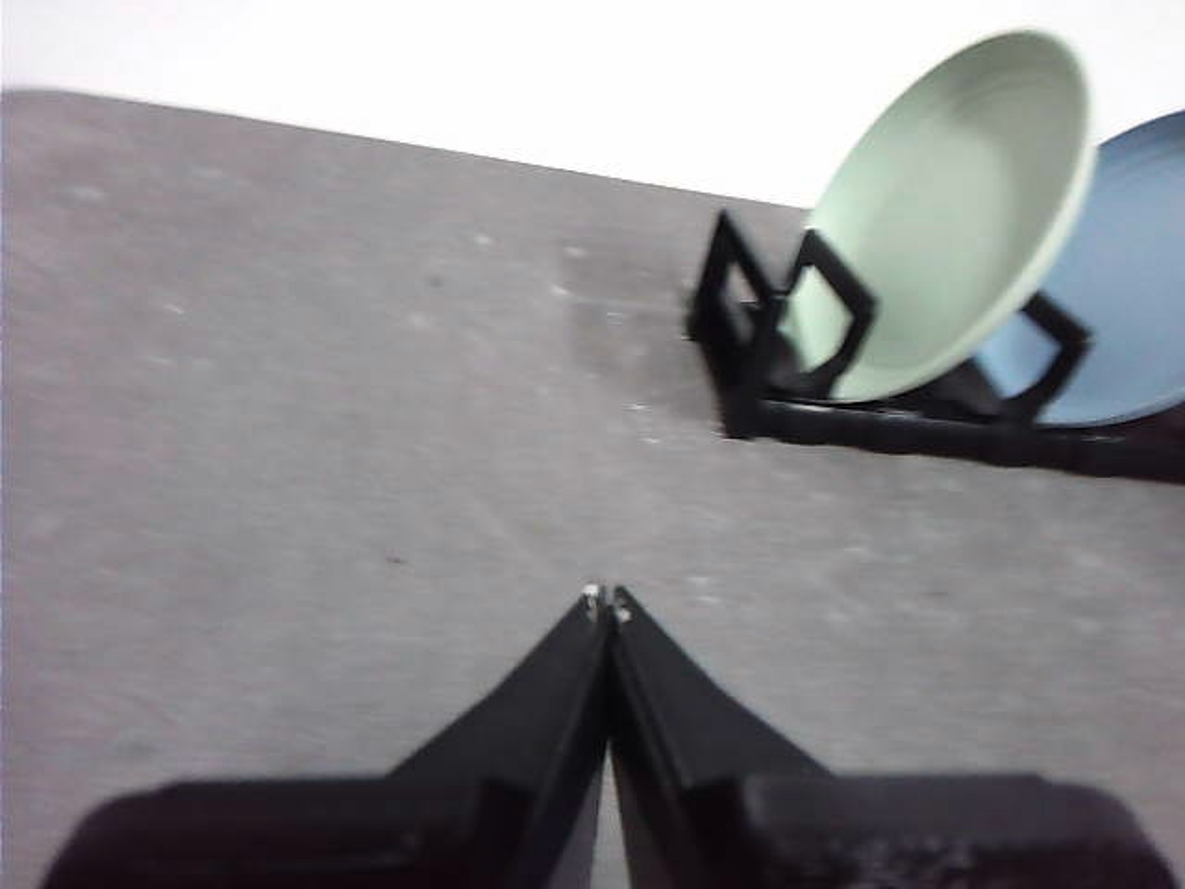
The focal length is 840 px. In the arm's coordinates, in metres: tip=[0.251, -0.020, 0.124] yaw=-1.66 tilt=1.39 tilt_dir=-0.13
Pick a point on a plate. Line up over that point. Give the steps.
Plate: pixel (952, 204)
Spot straight below the gripper: below the picture
Error right in the picture ≈ 0.192 m
Error up in the picture ≈ 0.361 m
Picture right, in the arm's axes = (cos(yaw), sin(yaw)) = (cos(-1.66), sin(-1.66)) = (-0.089, -0.996)
Picture up, in the arm's axes = (-sin(yaw), cos(yaw)) = (0.996, -0.089)
Move = error right * picture right + error up * picture up = 0.192 * (-0.089, -0.996) + 0.361 * (0.996, -0.089) = (0.342, -0.223) m
Target = tip + move = (0.251, -0.020) + (0.342, -0.223) = (0.593, -0.243) m
Length of the move = sqrt(0.342^2 + (-0.223)^2) = 0.408 m
Lined up before moving (within 0.02 m)? 0.408 >= 0.02, so no
